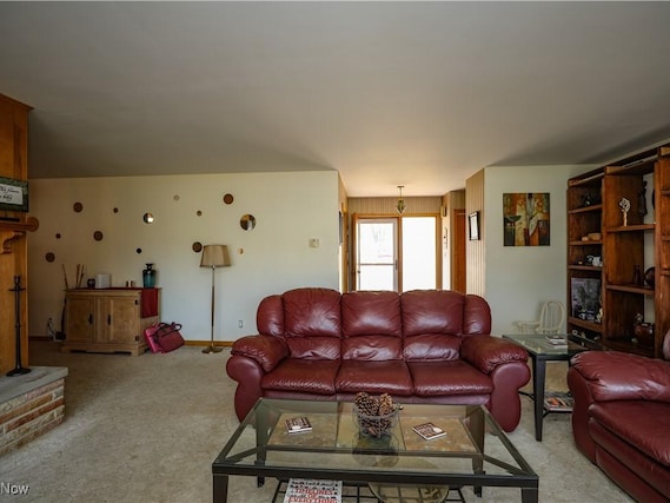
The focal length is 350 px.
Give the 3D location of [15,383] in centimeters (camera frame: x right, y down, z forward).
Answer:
(-222, 92, 251)

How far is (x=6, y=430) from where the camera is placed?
2.30 meters

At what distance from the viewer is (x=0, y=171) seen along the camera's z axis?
8.68ft

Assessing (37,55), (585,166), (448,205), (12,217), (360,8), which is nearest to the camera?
(360,8)

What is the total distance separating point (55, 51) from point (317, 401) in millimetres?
2621

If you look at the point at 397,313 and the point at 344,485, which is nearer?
the point at 344,485

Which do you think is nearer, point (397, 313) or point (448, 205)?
point (397, 313)

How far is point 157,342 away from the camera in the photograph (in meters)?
4.76

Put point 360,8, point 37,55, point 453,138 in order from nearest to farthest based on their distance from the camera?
point 360,8, point 37,55, point 453,138

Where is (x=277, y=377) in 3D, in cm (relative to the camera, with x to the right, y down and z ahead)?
(-41, 90, 254)

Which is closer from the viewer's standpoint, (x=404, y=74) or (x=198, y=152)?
(x=404, y=74)

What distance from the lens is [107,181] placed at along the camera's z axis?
5.29 metres

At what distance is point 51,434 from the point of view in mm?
2555

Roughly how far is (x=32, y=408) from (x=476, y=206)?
523 centimetres

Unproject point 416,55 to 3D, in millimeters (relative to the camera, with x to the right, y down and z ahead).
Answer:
(479, -1148, 2075)

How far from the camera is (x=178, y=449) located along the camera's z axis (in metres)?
2.34

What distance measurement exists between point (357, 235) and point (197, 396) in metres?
5.11

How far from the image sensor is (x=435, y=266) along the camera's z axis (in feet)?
25.1

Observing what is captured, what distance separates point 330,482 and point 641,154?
4125 mm

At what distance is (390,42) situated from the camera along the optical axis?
1.95 metres

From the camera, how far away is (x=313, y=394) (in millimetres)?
2495

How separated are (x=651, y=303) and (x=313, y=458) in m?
3.88

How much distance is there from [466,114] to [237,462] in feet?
9.56
